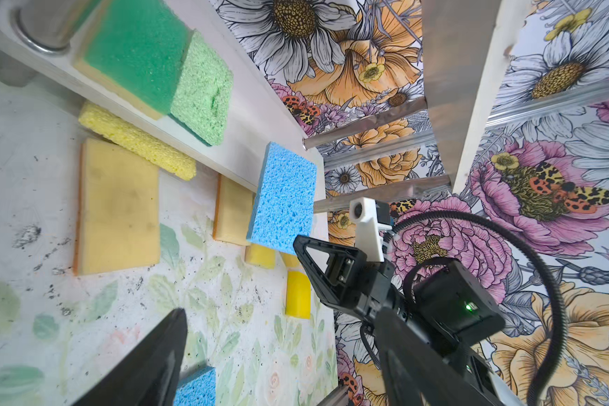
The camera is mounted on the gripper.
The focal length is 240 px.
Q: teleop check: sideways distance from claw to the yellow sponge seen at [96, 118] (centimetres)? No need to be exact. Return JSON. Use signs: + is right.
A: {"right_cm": -17}
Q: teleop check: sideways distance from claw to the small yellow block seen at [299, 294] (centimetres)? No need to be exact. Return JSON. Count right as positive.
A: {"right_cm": 4}
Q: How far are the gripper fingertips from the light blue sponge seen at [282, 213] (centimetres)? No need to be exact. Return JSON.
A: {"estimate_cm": 18}
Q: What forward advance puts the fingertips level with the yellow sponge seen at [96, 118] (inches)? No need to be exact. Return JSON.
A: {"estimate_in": 6}
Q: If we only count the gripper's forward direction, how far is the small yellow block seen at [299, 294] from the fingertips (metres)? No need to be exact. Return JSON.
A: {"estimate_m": 0.30}
